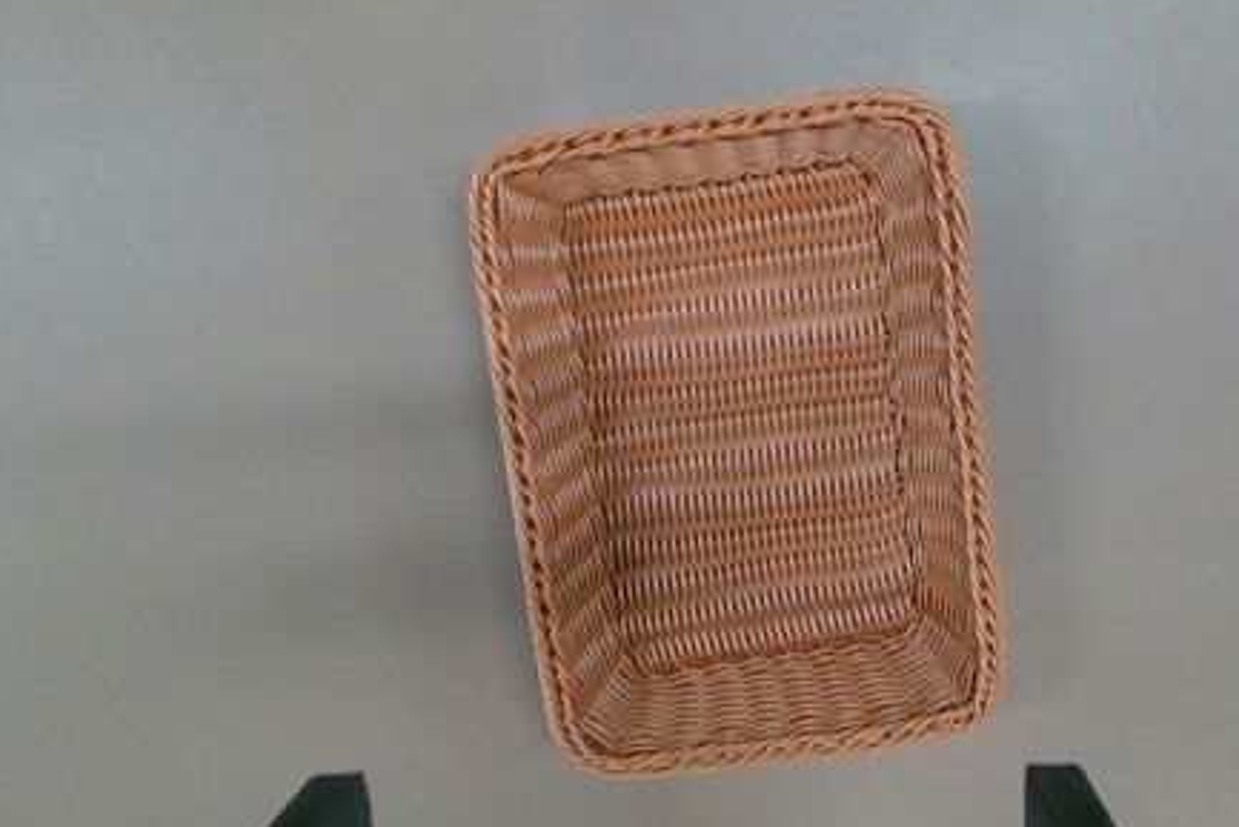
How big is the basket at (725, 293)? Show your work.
Physical size ≈ 33.5 cm
Edge pixels: (704, 113), (788, 757)
Size in the image = √((788 − 704)² + (757 − 113)²) = 649 px
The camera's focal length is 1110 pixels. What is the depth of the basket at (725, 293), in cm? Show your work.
Distance from the camera = focal length × physical size / size in the image = 1110 × 33.5 / 649 = 57.3 cm
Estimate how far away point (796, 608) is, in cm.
63.5
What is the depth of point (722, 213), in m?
0.597
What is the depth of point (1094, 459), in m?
0.618
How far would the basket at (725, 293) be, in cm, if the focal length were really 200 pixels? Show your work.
Distance from the camera = focal length × physical size / size in the image = 200 × 33.5 / 649 = 10.3 cm
